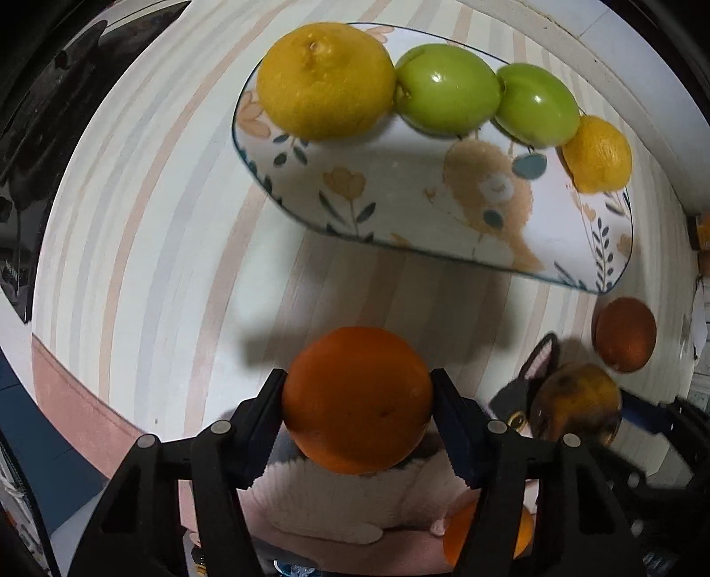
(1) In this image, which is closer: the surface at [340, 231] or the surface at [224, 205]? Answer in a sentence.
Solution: It's the surface at [340, 231].
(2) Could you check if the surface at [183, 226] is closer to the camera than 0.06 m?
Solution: No
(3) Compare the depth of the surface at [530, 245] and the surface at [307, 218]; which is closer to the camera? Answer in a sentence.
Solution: The surface at [307, 218] is nearer the lens.
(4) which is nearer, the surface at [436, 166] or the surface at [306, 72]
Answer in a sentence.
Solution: The surface at [306, 72] is in front.
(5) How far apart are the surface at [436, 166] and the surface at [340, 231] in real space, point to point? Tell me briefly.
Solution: About 0.072 m, straight-line.
